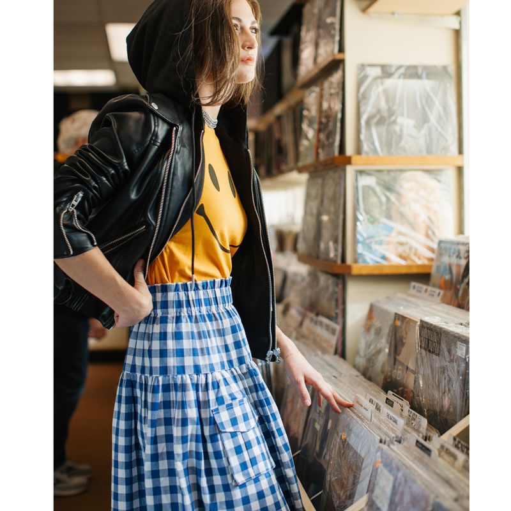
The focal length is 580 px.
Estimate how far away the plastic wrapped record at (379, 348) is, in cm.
186.8
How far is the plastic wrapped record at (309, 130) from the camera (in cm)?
246.9
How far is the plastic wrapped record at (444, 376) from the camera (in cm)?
138.9
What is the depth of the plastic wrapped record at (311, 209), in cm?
244.3
